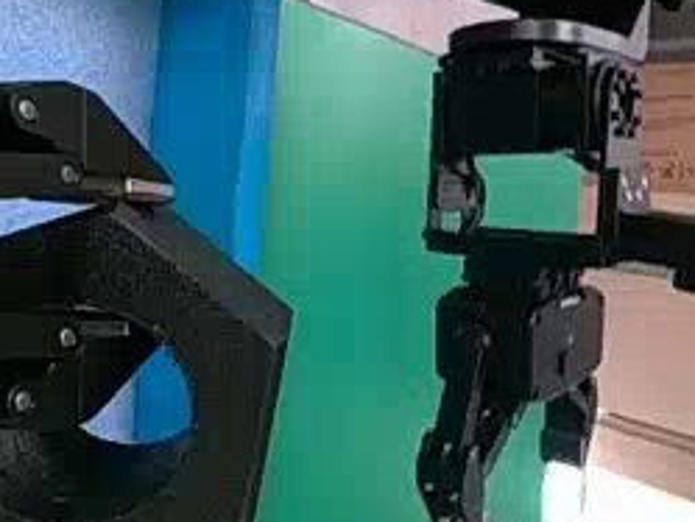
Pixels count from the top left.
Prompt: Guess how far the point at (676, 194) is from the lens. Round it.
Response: Roughly 232 cm.

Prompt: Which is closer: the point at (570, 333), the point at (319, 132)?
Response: The point at (570, 333).

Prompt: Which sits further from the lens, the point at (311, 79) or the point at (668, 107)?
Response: The point at (668, 107).

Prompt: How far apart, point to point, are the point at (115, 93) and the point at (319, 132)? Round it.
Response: Roughly 20 cm.

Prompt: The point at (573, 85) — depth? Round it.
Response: Roughly 26 cm.

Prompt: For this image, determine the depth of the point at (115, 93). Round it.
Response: Roughly 38 cm.

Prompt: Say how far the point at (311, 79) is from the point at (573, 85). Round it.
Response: Roughly 30 cm.

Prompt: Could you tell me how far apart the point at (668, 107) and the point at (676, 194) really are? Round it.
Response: Roughly 38 cm.

